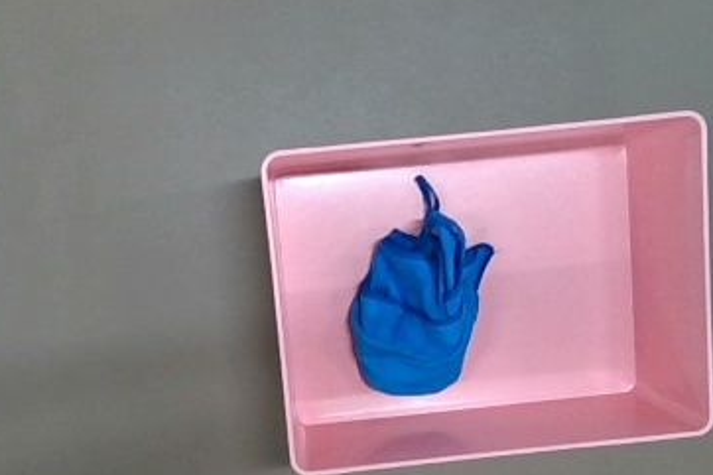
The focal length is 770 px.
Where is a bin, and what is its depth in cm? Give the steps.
Location: (487, 140)
Edges: (276, 315), (709, 273)
Apparent size = √((709 − 276)² + (315 − 273)²) = 435 px
True size ≈ 33.1 cm
Depth = focal length × true size / apparent size = 770 × 33.1 / 435 = 58.6 cm
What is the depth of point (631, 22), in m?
0.62
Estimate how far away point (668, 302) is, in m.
0.60
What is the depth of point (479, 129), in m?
0.63
